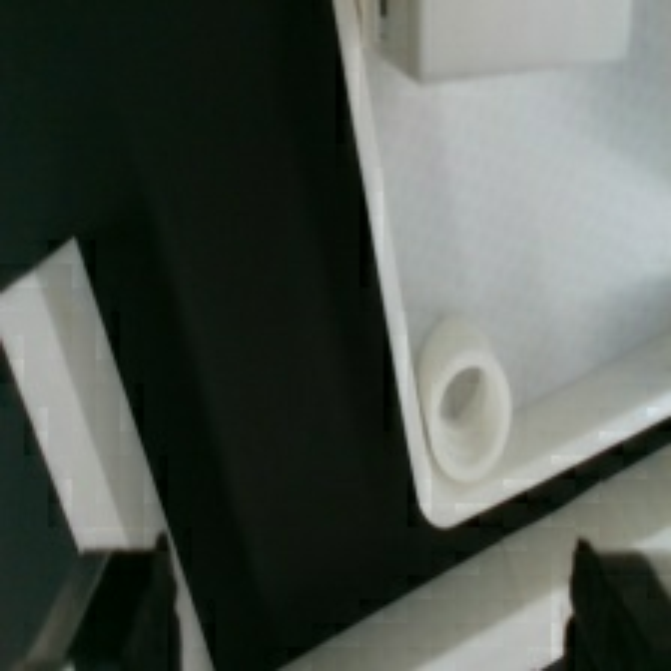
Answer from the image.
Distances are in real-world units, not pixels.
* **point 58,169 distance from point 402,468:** 0.167 m
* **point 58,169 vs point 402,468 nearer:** point 58,169
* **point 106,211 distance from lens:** 0.199 m
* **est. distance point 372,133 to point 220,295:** 0.081 m
